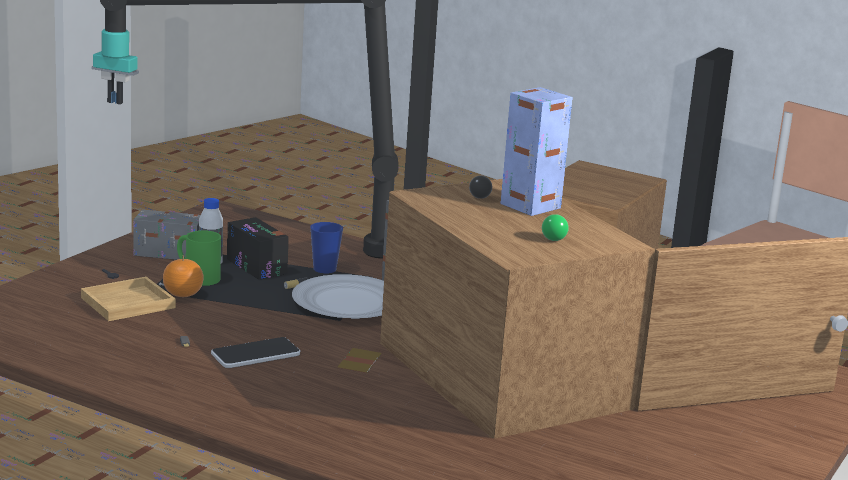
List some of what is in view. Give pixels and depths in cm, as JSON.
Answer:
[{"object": "tray", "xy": [127, 298], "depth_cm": 272.7}, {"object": "mug", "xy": [203, 253], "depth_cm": 279.0}]

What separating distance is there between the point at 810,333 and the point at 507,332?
1.907ft

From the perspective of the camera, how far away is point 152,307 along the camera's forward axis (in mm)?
2678

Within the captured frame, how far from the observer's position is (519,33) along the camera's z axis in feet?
20.128

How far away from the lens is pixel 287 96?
707.6 centimetres

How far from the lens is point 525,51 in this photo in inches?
241.49

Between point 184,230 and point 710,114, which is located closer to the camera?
point 184,230

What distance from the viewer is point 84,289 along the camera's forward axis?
2712 mm

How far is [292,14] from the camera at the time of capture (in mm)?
6947

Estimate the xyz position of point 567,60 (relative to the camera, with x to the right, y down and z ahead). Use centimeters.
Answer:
(58.6, -73.3, 599.5)

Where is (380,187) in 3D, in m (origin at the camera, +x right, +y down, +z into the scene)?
(-0.088, -0.106, 2.974)

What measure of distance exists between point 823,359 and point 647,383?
1.104ft

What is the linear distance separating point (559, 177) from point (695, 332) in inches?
13.49

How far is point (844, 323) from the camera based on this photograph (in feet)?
8.113

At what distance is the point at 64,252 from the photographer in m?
4.873

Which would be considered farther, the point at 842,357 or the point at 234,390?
the point at 842,357

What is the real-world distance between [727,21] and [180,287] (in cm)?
328.3

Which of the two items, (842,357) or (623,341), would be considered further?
(842,357)
